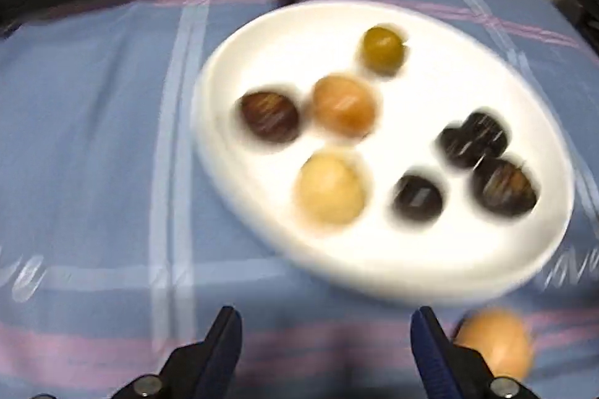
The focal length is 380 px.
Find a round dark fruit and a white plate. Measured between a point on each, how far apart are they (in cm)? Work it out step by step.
Round dark fruit: pixel (418, 201), depth ≈ 19.6 cm
White plate: pixel (470, 254), depth ≈ 21.1 cm
Difference in the image plane ≈ 4.7 cm
Depth difference = 21.1 − 19.6 = 1.5 cm
Straight-line distance = √(difference in the image plane² + depth difference²) = √(4.7² + 1.5²) = 4.9 cm
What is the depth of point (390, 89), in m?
0.28
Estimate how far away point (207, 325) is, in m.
0.17
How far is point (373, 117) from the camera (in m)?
0.23
